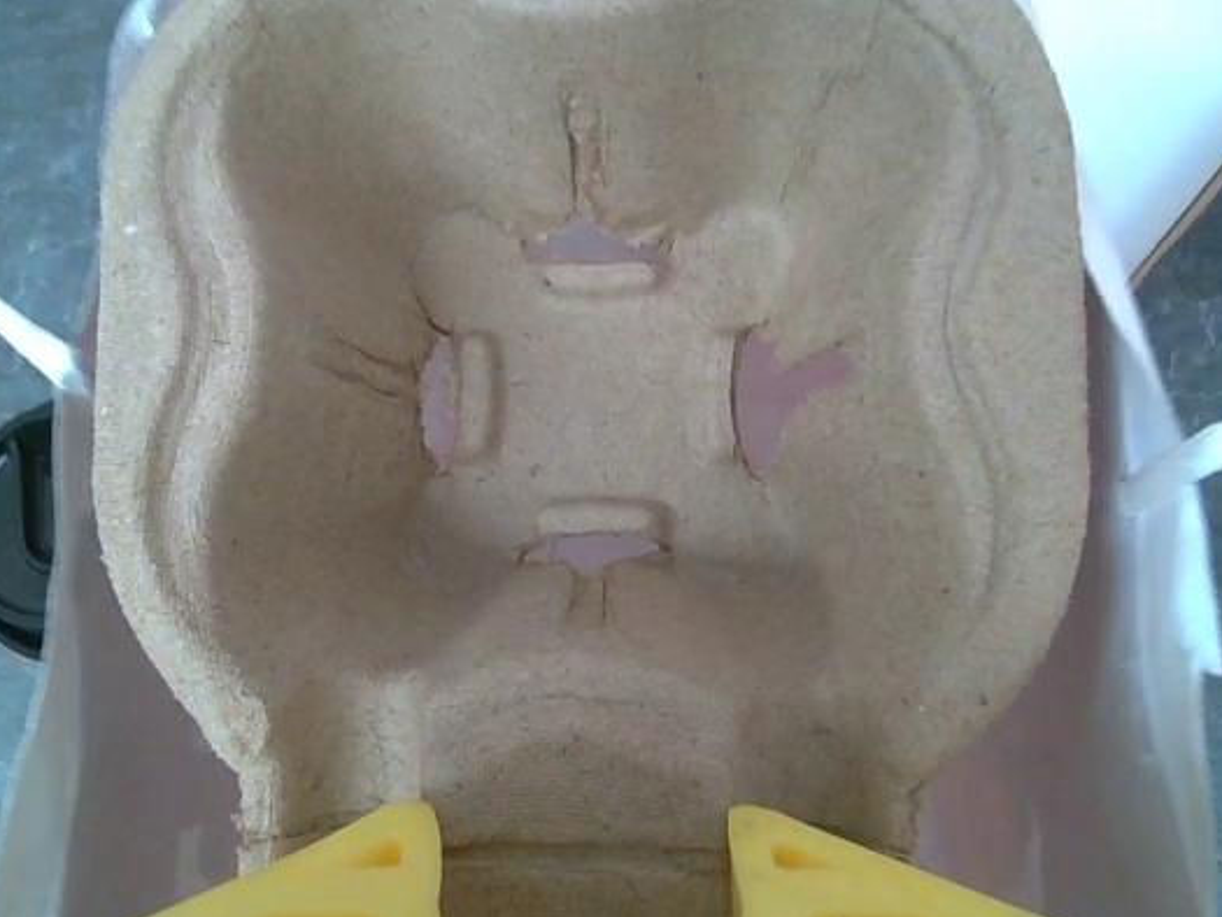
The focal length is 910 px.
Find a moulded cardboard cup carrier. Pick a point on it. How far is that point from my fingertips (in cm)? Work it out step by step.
Where the fingertips would meet: at (597, 853), depth ≈ 9.3 cm
Moulded cardboard cup carrier: at (585, 313), depth ≈ 13.0 cm
Ahead = object depth - fingertip depth = 13.0 - 9.3 = 3.7 cm
Right of the fingertips ≈ -0.2 cm
Down from the fingertips ≈ -6.3 cm
Distance = √(ahead² + right² + down²) = √(3.7² + (-0.2)² + (-6.3)²) = 7.3 cm
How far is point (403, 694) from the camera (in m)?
0.097
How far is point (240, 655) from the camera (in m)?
0.096
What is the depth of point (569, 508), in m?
0.127
